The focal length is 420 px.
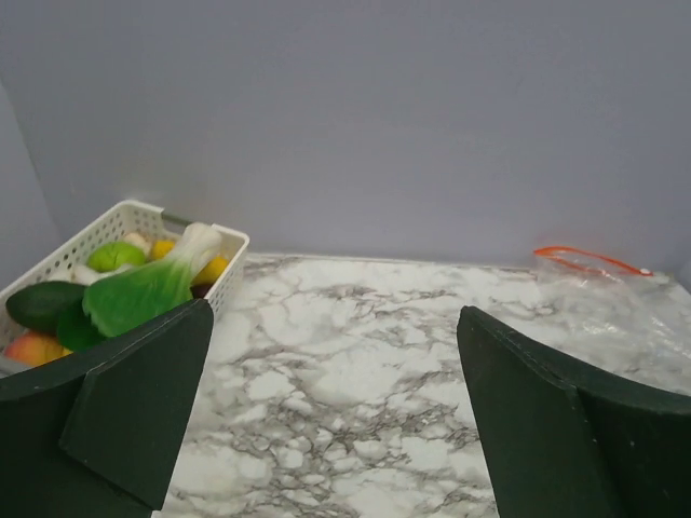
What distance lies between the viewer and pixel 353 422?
517 mm

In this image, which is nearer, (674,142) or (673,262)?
(674,142)

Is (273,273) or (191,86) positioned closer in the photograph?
(191,86)

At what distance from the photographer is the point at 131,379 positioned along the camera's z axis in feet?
0.316

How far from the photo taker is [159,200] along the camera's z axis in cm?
63.7

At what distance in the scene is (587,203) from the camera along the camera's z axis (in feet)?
2.449

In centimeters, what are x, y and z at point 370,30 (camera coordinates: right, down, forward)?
(2.7, -28.5, 51.2)

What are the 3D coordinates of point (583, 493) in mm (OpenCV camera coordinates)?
(39, 39, 70)

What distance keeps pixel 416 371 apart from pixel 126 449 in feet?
1.735

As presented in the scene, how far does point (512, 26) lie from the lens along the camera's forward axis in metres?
0.528

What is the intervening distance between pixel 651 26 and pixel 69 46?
727mm

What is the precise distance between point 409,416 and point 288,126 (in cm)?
41.9

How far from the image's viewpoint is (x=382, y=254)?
76.8cm

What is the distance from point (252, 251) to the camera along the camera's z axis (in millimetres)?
722

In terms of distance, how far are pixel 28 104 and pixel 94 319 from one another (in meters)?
0.322

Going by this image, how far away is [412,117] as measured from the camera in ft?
1.956
